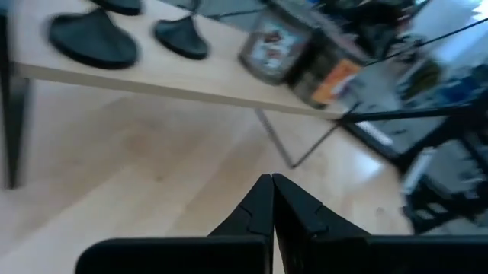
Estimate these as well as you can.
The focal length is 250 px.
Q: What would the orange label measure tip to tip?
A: Roughly 64 mm at its longest.
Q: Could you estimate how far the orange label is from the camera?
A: It's 301 mm away.
